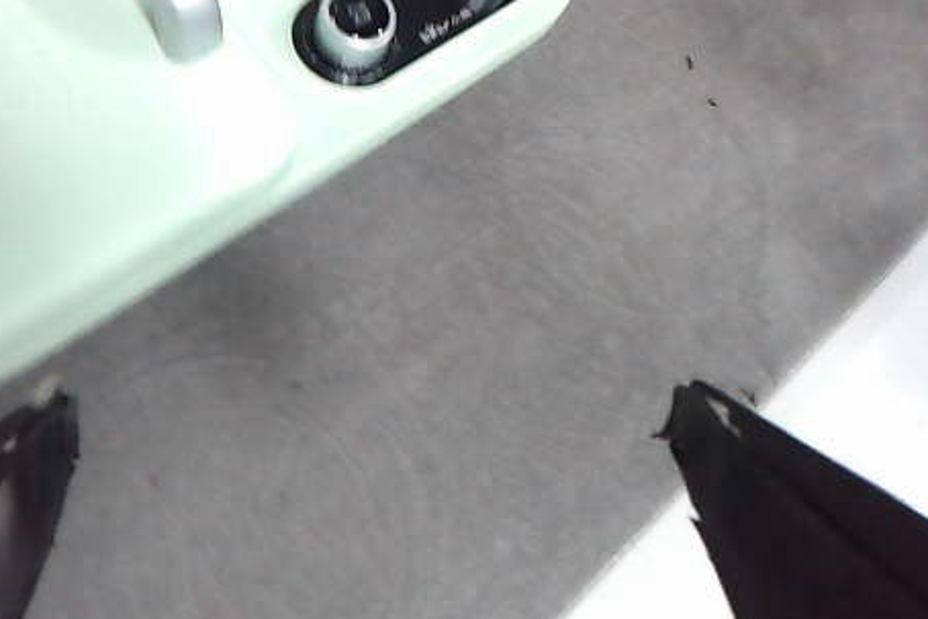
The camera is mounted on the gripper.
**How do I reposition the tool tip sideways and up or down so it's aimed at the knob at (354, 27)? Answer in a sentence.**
The alignment correction needed for the knob at (354, 27) in the gripper frame is 1.1 cm left and 0.0 cm up.

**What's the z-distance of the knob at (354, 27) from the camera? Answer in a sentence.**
The camera depth at the knob at (354, 27) is 38.7 cm.

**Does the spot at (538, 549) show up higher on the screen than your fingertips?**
No.

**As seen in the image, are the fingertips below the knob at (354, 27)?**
Yes.

